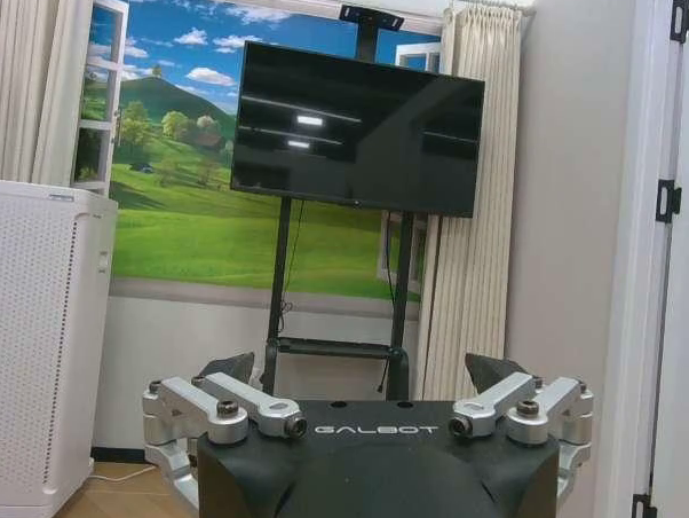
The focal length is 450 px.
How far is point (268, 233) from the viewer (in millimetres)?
1911

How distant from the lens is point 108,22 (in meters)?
1.83

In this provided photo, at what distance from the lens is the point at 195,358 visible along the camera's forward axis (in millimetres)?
1868

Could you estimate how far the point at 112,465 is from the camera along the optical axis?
1.79 m

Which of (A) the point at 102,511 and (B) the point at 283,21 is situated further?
(B) the point at 283,21

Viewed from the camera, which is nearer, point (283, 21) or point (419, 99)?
point (419, 99)

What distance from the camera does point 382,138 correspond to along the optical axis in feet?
5.66

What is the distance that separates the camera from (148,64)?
6.070ft

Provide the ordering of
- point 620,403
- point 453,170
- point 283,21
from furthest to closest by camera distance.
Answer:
point 283,21, point 453,170, point 620,403

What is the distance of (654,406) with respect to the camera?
126.1 cm

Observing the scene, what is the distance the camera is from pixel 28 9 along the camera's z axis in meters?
1.66

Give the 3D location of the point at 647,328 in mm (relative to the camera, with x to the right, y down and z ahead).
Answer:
(859, 197, 1269)

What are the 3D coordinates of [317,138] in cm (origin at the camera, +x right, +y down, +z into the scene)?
(-10.0, -45.5, 168.5)

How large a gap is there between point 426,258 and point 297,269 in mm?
550

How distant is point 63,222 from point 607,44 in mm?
1825

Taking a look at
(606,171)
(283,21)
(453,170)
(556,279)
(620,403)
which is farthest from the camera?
(283,21)

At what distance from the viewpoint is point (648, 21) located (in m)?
1.30

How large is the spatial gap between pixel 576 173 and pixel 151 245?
5.449 ft

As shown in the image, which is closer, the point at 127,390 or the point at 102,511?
the point at 102,511

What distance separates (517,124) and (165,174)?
152.8 cm

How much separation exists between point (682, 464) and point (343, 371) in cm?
117.7

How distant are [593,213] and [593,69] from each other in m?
0.51

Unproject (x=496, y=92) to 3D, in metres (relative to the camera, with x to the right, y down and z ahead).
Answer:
(0.647, -0.711, 1.906)
